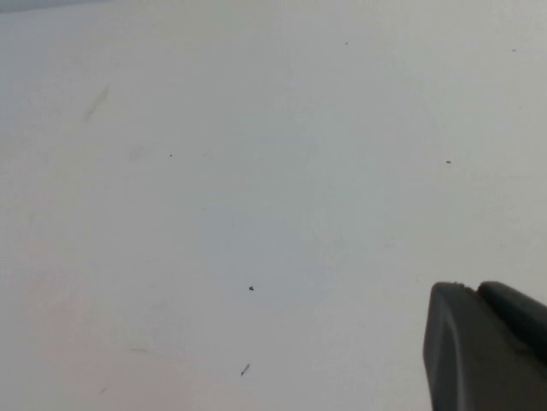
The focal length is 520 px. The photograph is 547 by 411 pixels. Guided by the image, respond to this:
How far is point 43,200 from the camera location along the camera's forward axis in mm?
353

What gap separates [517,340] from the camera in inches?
3.44

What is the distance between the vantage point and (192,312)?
11.06 inches

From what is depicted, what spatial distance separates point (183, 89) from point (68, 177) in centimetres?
12.6

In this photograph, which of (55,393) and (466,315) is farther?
(55,393)

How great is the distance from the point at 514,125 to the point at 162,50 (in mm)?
308

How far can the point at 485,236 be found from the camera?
0.30 meters

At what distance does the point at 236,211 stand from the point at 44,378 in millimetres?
143

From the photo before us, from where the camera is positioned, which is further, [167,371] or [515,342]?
[167,371]

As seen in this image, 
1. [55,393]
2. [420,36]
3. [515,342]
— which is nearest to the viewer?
[515,342]

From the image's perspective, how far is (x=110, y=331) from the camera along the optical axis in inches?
10.92

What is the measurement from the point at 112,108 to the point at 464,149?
0.900 feet

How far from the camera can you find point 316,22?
1.626 ft

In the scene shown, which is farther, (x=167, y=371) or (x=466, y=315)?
(x=167, y=371)

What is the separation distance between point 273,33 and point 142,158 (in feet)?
0.64

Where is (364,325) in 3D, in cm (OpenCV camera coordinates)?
(4.8, 5.6, 26.7)

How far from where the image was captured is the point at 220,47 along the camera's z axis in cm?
47.9

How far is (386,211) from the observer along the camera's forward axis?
323mm

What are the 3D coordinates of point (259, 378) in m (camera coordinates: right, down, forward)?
(-0.005, 0.078, 0.251)

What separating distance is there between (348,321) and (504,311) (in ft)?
0.58

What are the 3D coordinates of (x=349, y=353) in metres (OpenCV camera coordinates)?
(0.039, 0.067, 0.257)

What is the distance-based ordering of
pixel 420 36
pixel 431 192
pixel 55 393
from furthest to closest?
pixel 420 36 → pixel 431 192 → pixel 55 393

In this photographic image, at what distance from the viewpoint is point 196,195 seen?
0.35 metres
